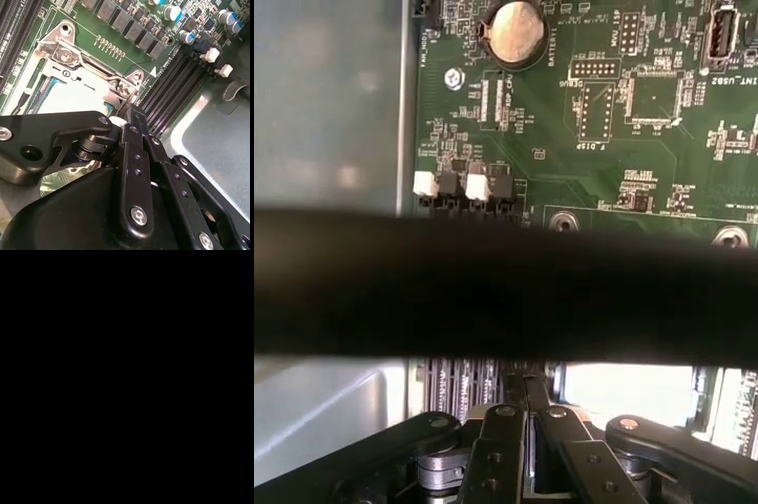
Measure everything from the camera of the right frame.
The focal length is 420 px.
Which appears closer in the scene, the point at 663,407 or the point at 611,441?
the point at 611,441

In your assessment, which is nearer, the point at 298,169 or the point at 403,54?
the point at 298,169

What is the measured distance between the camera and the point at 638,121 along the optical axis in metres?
0.143

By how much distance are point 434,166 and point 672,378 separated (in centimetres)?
11.8

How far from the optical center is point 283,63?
0.104 meters

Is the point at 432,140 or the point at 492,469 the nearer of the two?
the point at 492,469

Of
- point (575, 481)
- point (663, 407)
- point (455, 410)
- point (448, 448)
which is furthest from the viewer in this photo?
point (455, 410)

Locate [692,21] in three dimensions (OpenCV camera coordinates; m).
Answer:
(0.059, -0.074, 0.134)

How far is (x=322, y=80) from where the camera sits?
0.389ft

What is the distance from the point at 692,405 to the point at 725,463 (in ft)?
0.148

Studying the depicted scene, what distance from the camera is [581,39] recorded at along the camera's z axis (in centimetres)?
14.4

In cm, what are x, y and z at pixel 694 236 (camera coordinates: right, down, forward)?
(6.3, -0.5, 14.1)

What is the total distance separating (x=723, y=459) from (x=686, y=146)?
0.094m

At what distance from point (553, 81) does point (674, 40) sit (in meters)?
0.040

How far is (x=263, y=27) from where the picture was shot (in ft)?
0.318

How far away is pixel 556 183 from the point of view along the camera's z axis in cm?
15.3

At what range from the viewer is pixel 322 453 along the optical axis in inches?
5.61

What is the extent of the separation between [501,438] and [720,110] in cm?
12.2

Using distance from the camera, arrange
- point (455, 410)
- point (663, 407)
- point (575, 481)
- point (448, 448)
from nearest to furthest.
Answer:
1. point (575, 481)
2. point (448, 448)
3. point (663, 407)
4. point (455, 410)

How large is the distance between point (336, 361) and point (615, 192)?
4.44 inches

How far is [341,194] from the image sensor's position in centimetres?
13.4

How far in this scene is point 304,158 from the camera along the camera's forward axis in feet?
0.379

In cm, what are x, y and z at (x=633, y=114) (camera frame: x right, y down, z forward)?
(4.3, -4.7, 14.3)
